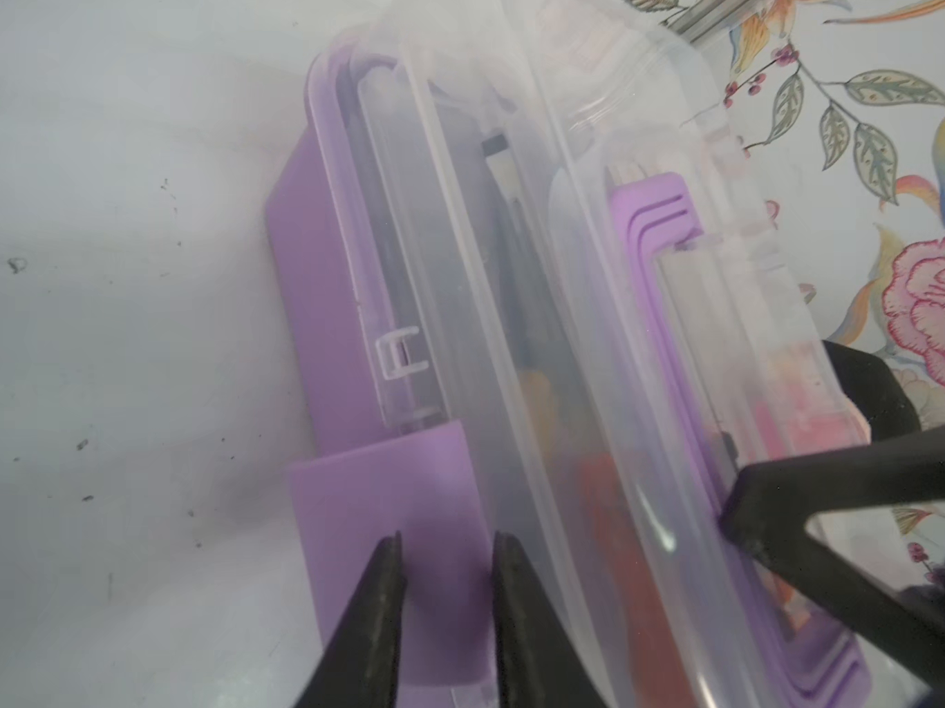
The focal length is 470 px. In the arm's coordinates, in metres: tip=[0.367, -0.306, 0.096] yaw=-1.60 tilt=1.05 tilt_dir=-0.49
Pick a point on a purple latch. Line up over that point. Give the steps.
Purple latch: pixel (390, 494)
Spot straight below the gripper: (447, 570)
Error right in the picture ~ -0.014 m
Error up in the picture ~ 0.013 m
Picture right, in the arm's axes = (cos(yaw), sin(yaw)) = (cos(-1.60), sin(-1.60)) = (-0.029, -1.000)
Picture up, in the arm's axes = (-sin(yaw), cos(yaw)) = (1.000, -0.029)
Move = error right * picture right + error up * picture up = -0.014 * (-0.029, -1.000) + 0.013 * (1.000, -0.029) = (0.013, 0.014) m
New position = tip + move = (0.367, -0.306) + (0.013, 0.014) = (0.380, -0.292) m
Distance to move = sqrt(0.013**2 + 0.014**2) = 0.019 m
Lined up to begin with (within 0.02 m)? 0.019 < 0.02, so yes
